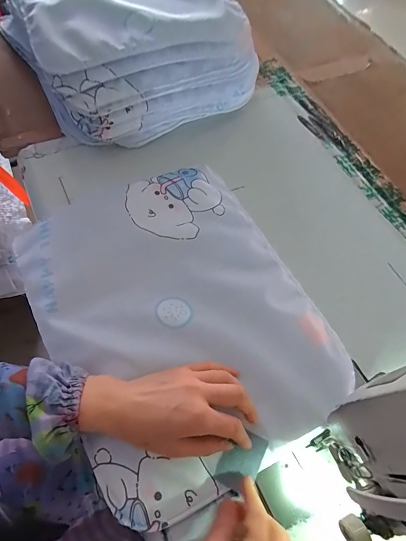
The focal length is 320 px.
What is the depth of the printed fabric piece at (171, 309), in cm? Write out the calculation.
Opposite edges: (104, 192), (254, 476)
Actual size ≈ 41.0 cm
Apparent size = √((254 − 104)² + (476 − 192)²) = 321 px
Distance = focal length × actual size / apparent size = 320 × 41.0 / 321 = 40.9 cm
